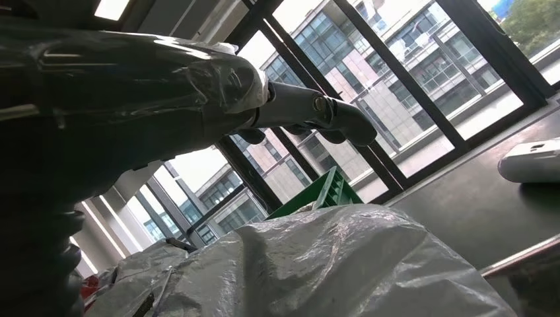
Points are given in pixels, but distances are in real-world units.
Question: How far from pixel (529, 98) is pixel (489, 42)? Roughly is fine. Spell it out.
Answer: Thirty-seven centimetres.

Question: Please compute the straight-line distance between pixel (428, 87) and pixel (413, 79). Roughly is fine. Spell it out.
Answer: Ten centimetres.

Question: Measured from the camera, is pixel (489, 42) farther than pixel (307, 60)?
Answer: No.

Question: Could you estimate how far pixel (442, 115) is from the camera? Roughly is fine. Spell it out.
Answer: One hundred seventy-two centimetres.

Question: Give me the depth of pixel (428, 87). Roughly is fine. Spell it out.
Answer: One hundred seventy-two centimetres.

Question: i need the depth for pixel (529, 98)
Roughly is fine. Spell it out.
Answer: One hundred fifty-two centimetres.

